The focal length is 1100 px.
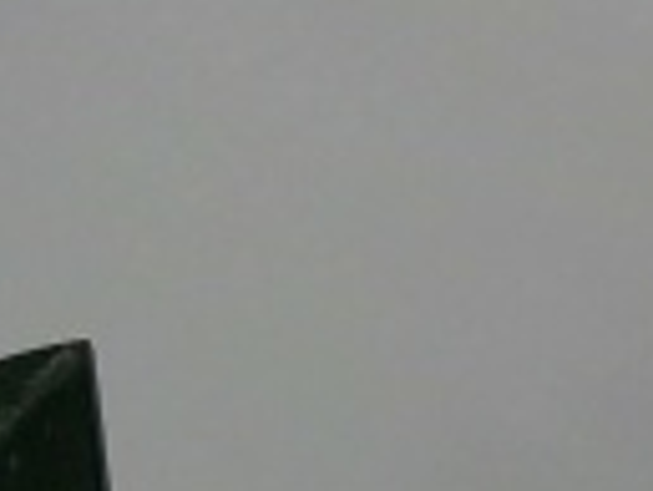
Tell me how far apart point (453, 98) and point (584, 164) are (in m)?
0.051

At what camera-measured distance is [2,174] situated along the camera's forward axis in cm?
34.5

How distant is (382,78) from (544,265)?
99 mm

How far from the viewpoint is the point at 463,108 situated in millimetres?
333

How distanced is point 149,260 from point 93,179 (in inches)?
1.68

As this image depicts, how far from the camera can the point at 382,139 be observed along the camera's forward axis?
0.328m

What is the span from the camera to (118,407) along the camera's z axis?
0.883ft

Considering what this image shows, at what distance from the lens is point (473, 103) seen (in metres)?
0.334

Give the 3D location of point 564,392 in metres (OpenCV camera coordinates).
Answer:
(0.055, 0.034, 0.248)

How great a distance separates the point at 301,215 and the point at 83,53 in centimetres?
11.9

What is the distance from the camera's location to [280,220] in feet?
1.015

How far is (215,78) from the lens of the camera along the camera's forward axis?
36.5cm

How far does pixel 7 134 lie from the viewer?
0.359m

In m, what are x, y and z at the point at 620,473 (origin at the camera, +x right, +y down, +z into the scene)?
(0.064, 0.049, 0.229)

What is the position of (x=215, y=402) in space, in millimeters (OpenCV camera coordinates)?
(-25, 37, 265)

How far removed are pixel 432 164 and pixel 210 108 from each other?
78 millimetres

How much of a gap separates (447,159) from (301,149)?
4.4 cm

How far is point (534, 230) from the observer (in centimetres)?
28.9
